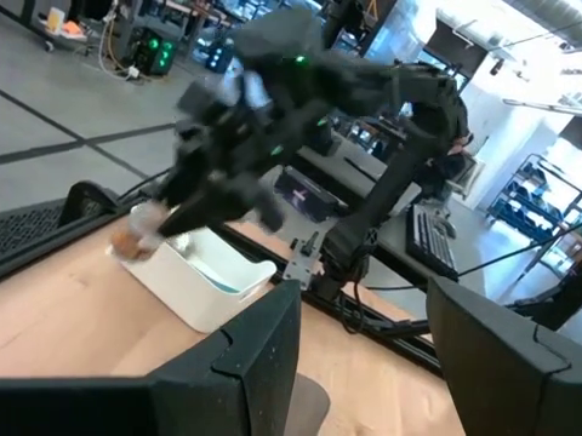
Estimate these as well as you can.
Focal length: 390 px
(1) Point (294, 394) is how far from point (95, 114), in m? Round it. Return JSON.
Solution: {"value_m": 3.2}
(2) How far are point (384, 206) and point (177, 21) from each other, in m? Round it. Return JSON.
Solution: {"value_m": 4.9}
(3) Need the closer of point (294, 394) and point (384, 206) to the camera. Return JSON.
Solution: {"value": "point (294, 394)"}
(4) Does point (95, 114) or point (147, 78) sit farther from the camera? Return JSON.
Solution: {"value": "point (147, 78)"}
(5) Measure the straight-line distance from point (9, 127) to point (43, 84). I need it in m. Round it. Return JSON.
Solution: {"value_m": 0.9}
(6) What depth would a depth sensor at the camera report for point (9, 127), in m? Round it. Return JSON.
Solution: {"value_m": 2.4}
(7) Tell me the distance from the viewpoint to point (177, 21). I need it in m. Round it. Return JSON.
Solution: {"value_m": 4.7}
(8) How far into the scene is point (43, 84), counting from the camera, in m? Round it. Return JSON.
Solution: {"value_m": 3.1}
